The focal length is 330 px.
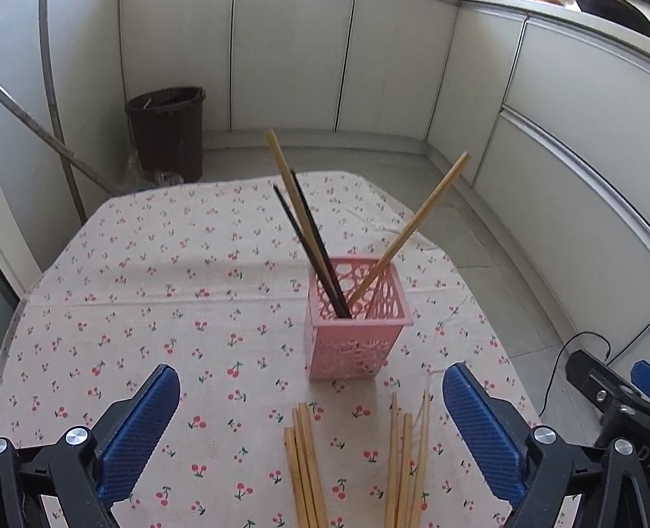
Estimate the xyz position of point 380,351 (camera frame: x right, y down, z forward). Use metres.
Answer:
(0.048, 0.075, 0.273)

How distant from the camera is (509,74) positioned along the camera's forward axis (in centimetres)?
74.9

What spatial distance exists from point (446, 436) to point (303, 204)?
25.3 cm

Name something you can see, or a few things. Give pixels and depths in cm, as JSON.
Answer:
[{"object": "pink lattice holder", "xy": [356, 324], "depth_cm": 23.3}, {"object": "dark waste bin", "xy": [168, 131], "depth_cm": 80.8}, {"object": "cherry-print tablecloth", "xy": [186, 303], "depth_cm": 34.7}]

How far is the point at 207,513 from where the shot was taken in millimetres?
194

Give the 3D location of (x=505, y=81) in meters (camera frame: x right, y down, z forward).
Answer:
(0.554, -0.562, 0.773)

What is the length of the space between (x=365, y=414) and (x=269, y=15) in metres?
1.139

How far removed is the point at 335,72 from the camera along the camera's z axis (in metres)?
1.038

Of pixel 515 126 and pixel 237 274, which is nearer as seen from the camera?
pixel 237 274

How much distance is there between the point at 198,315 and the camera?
339 mm

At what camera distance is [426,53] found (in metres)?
1.013

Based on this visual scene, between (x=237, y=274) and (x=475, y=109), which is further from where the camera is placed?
(x=475, y=109)

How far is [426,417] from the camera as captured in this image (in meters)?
0.281

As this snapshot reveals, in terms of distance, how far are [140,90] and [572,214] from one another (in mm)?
1385

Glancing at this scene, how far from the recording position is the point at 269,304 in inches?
14.24

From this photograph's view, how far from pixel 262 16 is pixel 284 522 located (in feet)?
4.019

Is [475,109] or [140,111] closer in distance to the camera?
[140,111]

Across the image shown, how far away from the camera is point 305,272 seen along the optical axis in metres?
0.399
